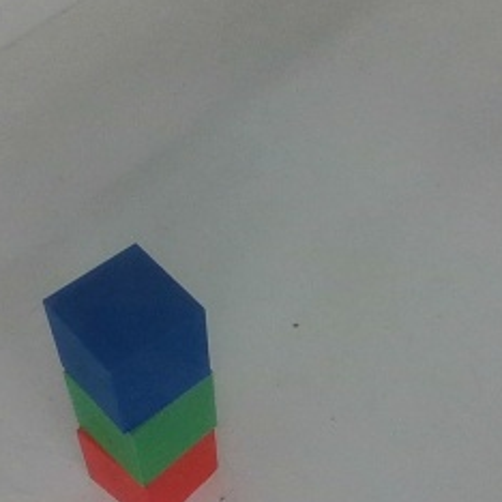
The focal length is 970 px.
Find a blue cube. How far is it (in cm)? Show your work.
Pixel: (129, 325)
Endpoints: (88, 274), (176, 398)
Size in the image = √((176 - 88)² + (398 - 274)²) = 152 px
Real size ≈ 6.9 cm
Depth = focal length × real size / size in the image = 970 × 6.9 / 152 = 44.0 cm
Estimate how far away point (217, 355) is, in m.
0.576
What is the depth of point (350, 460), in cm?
53.2
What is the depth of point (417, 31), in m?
0.741
